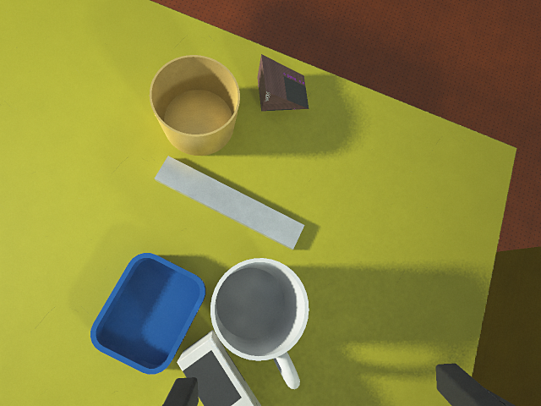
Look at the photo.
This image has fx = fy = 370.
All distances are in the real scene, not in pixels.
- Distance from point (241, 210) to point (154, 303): 12.2 centimeters
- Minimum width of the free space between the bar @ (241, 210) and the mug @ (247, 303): 2.9 centimeters
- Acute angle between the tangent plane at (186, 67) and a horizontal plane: 87°
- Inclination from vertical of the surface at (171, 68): 4°
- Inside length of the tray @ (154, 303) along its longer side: 8.4 centimeters
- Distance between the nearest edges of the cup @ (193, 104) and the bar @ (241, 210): 1.2 centimeters
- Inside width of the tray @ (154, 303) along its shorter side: 6.7 centimeters
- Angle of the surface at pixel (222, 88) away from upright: 3°
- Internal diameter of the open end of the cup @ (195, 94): 7.8 centimeters
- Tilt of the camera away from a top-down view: 15°
